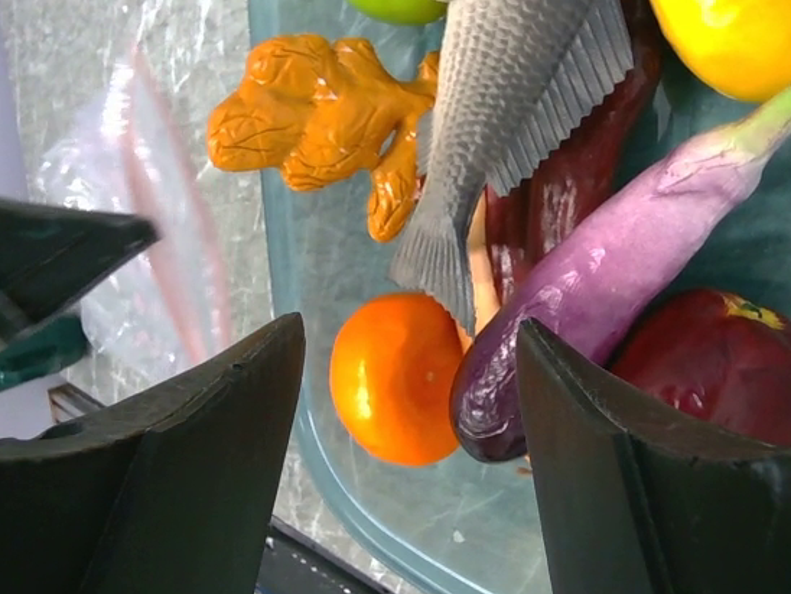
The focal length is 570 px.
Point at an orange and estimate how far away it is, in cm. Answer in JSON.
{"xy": [397, 353], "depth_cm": 26.1}
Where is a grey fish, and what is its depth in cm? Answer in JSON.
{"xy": [536, 44], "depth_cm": 19.3}
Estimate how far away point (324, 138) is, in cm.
25.3
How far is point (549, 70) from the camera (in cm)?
19.5
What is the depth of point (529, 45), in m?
0.194
